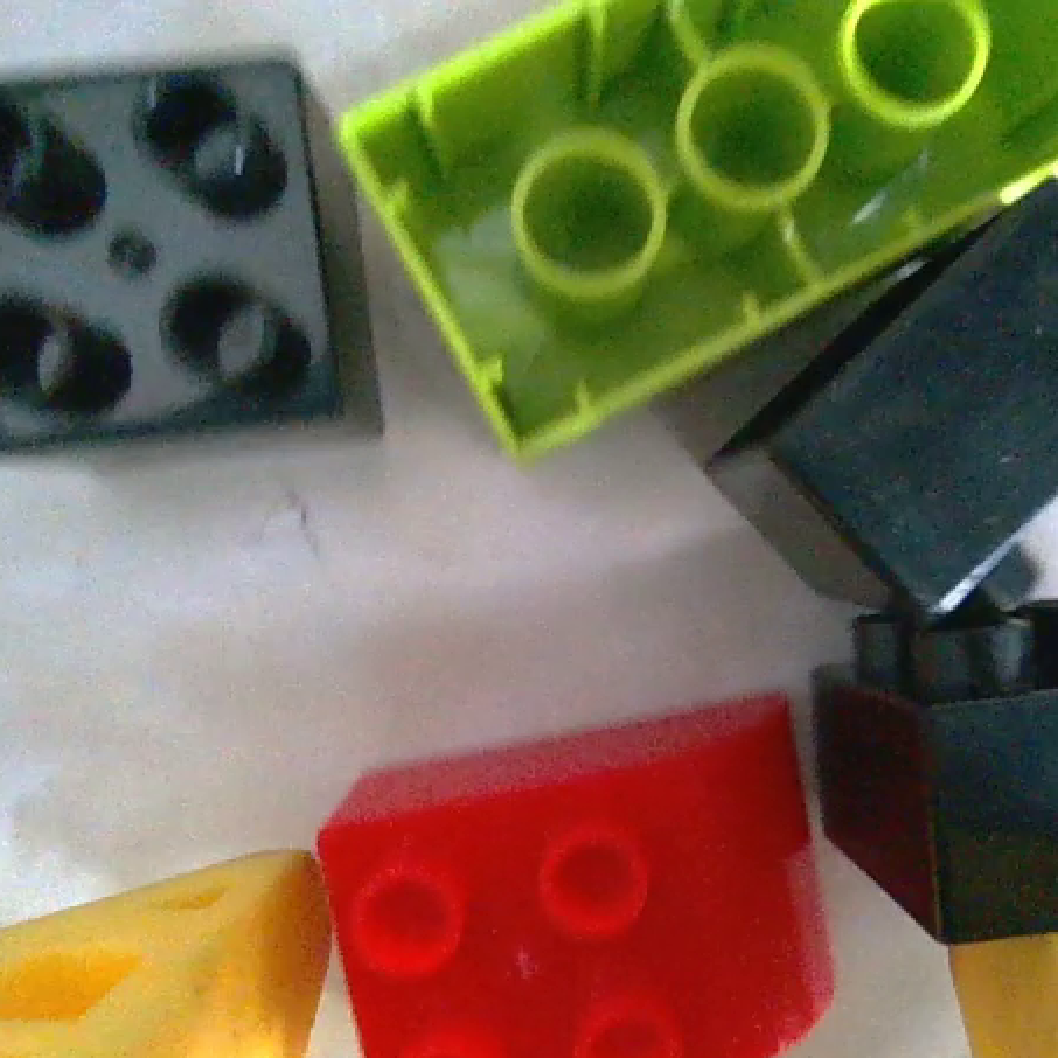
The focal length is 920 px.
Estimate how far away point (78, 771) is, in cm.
9.8
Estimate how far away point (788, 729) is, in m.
0.096
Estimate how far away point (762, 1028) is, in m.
0.086
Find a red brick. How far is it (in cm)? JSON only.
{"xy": [580, 923], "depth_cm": 7.9}
